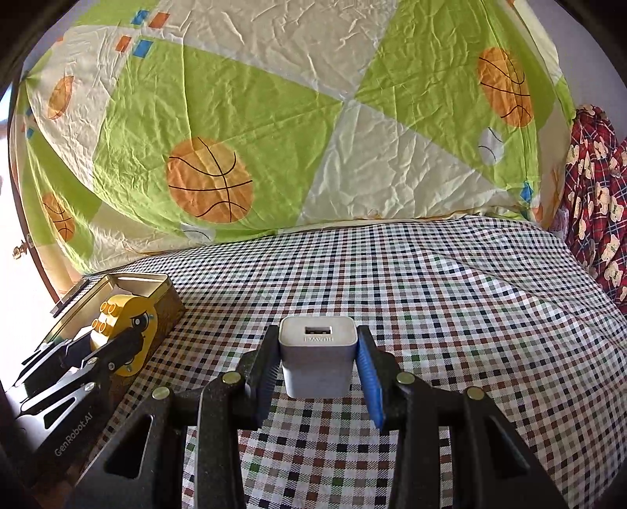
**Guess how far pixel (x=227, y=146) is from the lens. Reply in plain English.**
The distance from the camera to pixel (x=227, y=146) comes out to 31.6 cm.

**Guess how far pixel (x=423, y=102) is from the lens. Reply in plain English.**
The distance from the camera to pixel (x=423, y=102) comes out to 27.3 cm.

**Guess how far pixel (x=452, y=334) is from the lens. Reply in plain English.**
The distance from the camera to pixel (x=452, y=334) comes out to 18.4 cm.

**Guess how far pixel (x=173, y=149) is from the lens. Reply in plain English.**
The distance from the camera to pixel (x=173, y=149) comes out to 31.0 cm.

